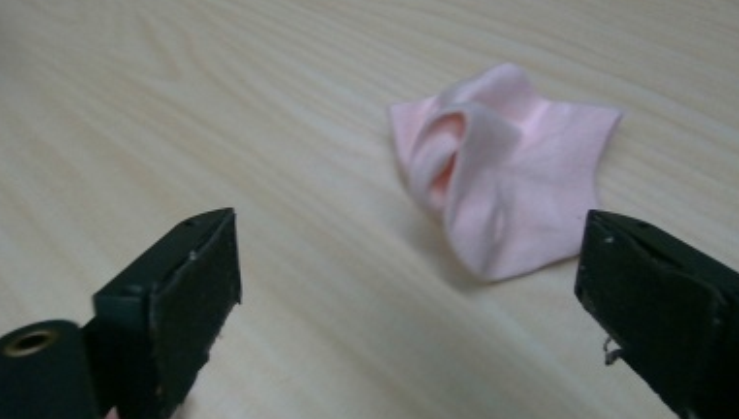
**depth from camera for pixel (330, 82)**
~0.226 m

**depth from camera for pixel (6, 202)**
~0.223 m

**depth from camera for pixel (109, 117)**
~0.238 m

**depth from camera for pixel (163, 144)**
~0.225 m

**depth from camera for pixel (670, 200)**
~0.179 m

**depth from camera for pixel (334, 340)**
~0.174 m

